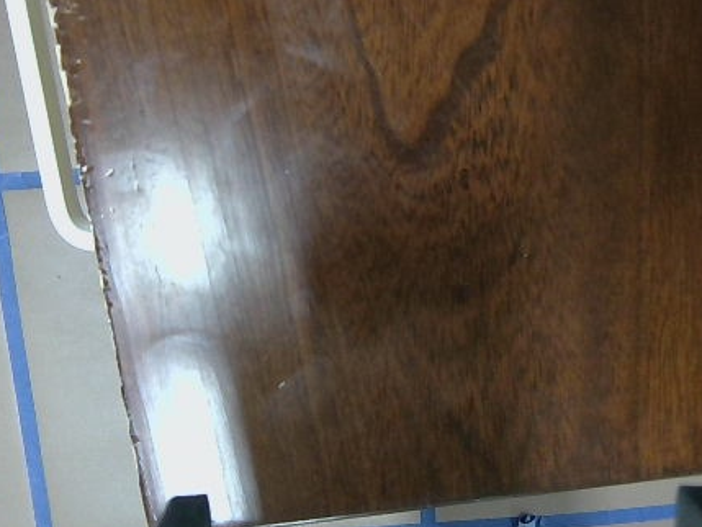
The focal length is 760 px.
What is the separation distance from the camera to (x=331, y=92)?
0.229 meters

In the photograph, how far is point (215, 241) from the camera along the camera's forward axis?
23.9 centimetres

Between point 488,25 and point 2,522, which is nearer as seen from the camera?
point 488,25

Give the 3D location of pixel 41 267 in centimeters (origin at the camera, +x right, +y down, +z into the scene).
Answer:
(-18.4, 0.2, 45.9)

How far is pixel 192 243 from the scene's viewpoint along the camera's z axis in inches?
9.40

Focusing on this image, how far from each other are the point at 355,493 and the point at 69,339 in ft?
0.905

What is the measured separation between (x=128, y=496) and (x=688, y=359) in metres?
0.367

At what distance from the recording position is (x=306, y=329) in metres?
0.244

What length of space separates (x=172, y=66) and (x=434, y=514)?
355 millimetres

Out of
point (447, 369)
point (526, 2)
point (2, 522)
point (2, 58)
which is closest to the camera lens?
point (526, 2)

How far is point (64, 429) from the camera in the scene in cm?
47.9

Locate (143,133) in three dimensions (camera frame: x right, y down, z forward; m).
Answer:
(-0.063, -0.040, 0.232)

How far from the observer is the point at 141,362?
246 millimetres

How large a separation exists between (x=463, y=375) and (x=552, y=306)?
3.6cm

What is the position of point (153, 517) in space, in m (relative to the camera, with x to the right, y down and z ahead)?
(-0.065, 0.083, 0.255)

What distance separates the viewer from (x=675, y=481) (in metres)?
0.479

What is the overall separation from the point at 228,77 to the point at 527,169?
0.314 feet

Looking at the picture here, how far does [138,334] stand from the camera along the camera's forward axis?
0.244 m

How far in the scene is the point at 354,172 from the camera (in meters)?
0.234

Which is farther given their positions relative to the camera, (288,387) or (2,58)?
(2,58)

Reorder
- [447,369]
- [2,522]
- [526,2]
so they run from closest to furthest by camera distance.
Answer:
[526,2] < [447,369] < [2,522]

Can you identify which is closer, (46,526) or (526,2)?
(526,2)

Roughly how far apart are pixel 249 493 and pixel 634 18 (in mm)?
193
